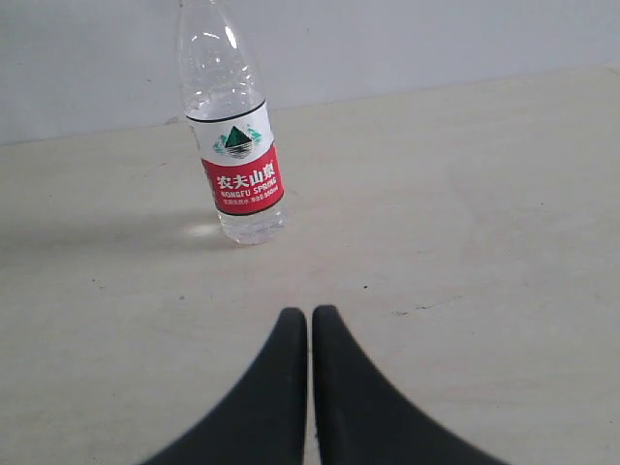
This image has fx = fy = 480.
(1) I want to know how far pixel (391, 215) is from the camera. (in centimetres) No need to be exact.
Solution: 45
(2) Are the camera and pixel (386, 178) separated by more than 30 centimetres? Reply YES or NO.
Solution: YES
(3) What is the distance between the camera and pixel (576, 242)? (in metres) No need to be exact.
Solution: 0.39
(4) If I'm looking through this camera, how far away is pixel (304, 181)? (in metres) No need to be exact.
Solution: 0.52
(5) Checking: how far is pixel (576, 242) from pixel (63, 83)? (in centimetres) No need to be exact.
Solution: 66
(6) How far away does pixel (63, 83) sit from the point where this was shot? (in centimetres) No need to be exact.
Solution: 67
